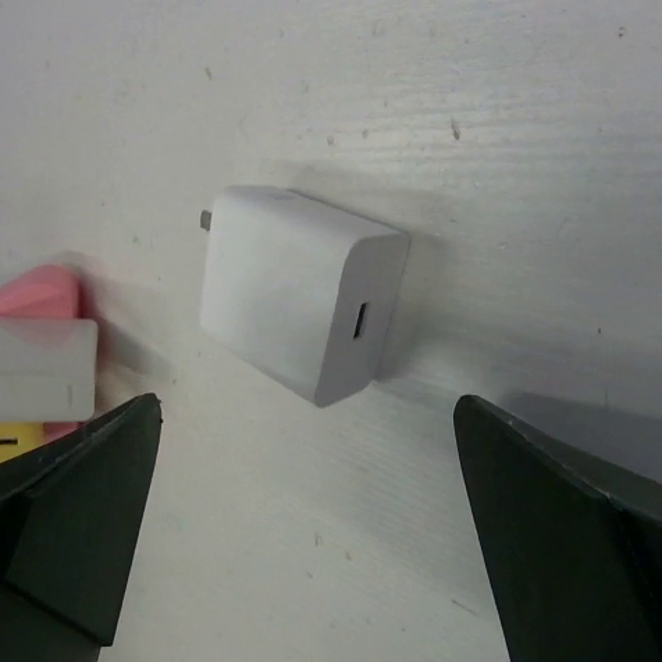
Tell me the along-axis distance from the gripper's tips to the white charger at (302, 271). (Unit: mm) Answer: 34 millimeters
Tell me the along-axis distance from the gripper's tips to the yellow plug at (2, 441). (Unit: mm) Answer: 46 millimeters
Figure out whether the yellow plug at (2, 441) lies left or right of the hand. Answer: Left
